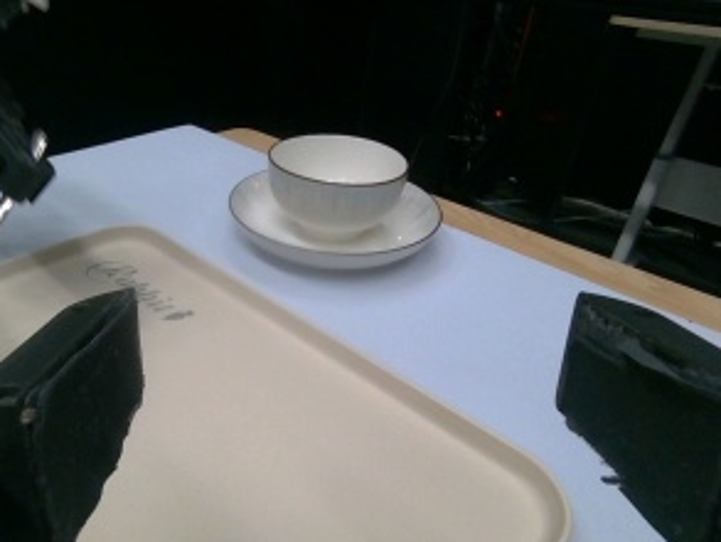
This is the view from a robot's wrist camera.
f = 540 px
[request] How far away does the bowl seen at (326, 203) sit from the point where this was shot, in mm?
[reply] 401 mm.
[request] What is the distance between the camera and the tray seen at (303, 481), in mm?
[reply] 259 mm.
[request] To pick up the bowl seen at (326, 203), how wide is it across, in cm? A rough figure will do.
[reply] 10 cm.
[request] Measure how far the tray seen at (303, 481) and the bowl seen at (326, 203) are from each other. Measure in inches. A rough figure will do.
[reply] 8 in.
